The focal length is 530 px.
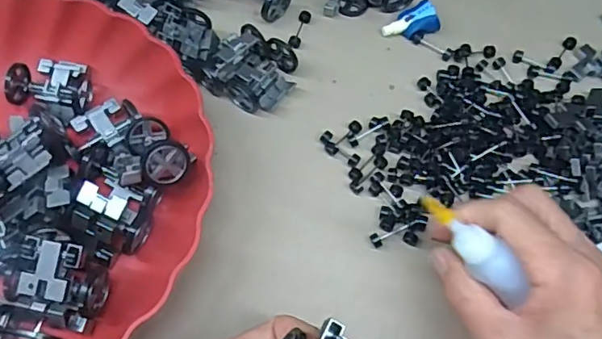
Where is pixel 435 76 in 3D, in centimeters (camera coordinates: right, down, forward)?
(9.6, -6.7, 38.3)

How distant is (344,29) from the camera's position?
0.40 m

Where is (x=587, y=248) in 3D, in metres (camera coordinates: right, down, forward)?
(0.132, 0.036, 0.249)

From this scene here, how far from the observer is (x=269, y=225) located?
1.101ft

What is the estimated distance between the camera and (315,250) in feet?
1.08

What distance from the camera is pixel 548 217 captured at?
0.872ft

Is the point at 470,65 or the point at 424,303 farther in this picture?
the point at 470,65

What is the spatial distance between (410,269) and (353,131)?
0.10 metres

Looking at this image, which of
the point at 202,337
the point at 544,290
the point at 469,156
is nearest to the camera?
the point at 544,290

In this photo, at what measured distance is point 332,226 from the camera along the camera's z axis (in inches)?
13.28

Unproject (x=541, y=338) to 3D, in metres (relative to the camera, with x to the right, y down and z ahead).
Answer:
(0.106, 0.075, 0.239)

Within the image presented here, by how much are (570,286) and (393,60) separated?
212mm

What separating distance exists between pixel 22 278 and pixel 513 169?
0.997 ft

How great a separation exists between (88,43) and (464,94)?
258 mm

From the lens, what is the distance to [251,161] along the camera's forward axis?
13.80 inches

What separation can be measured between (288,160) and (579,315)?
0.19 meters

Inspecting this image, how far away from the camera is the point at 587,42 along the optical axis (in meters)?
0.41

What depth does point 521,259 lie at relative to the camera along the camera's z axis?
9.79 inches

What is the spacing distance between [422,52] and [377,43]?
34 mm

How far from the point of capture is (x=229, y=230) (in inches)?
13.09

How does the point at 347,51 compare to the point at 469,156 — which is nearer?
the point at 469,156

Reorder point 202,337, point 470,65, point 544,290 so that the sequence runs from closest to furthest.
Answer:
point 544,290
point 202,337
point 470,65

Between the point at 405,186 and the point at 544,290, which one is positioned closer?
the point at 544,290
